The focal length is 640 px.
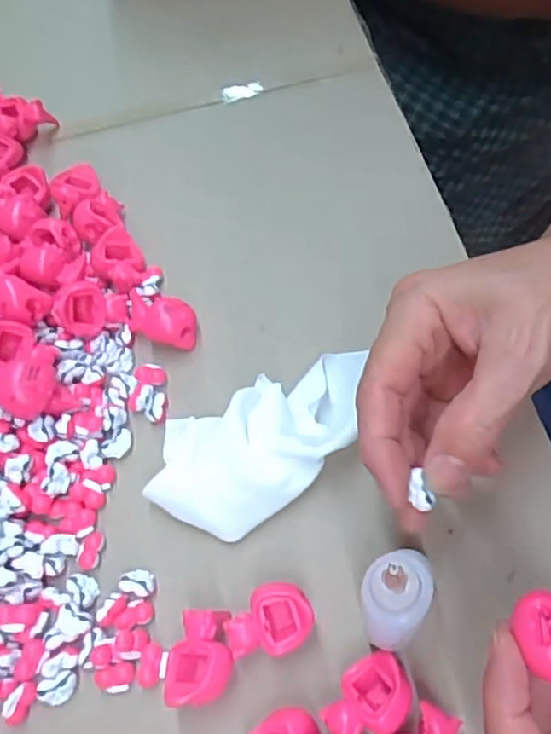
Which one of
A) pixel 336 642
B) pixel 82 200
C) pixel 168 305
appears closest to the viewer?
pixel 336 642

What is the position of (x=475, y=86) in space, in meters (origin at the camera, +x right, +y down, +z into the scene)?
(0.173, -0.241, 0.528)

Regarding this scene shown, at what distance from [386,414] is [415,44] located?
0.417 metres

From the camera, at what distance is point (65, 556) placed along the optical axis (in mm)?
288

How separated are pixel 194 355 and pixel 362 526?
0.122 m

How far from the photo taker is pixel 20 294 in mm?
319

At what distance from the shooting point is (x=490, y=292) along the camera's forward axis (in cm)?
22.0

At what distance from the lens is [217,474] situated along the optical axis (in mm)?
272

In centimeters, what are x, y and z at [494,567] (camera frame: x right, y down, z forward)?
(9.0, 8.2, 25.3)

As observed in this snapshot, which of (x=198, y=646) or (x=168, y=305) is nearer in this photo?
(x=198, y=646)

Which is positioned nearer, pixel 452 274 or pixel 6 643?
pixel 452 274

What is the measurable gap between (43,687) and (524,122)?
532 millimetres

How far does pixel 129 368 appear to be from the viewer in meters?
0.327

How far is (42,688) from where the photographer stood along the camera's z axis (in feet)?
0.862

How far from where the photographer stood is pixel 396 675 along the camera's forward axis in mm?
225

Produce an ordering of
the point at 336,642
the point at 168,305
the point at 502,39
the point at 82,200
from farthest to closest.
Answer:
the point at 502,39
the point at 82,200
the point at 168,305
the point at 336,642

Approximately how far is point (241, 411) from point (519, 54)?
410 mm

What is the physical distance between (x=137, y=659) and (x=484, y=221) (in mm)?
545

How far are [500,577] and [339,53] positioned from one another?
0.341m

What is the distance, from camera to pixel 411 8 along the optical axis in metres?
0.493

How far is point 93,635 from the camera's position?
10.56 inches

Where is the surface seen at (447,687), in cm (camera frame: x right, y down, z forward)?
(6.6, 12.1, 23.8)
